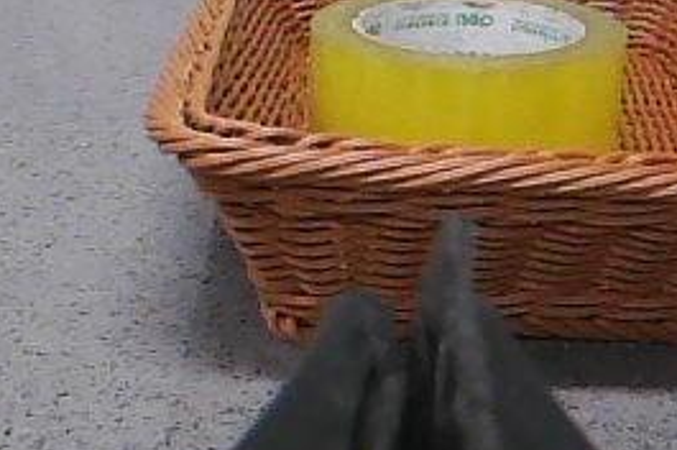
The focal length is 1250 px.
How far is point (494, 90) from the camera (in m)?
0.388
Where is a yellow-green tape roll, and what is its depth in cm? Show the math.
Location: (435, 65)
Edge pixels: (313, 57), (621, 75)
Span in pixels = sqrt((621 - 313)**2 + (75 - 57)**2) = 309 px
Real span ~ 10.3 cm
Depth = focal length * real span / span in pixels = 1250 * 10.3 / 309 = 41.7 cm
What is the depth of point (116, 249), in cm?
39.6
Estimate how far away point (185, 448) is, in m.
0.296
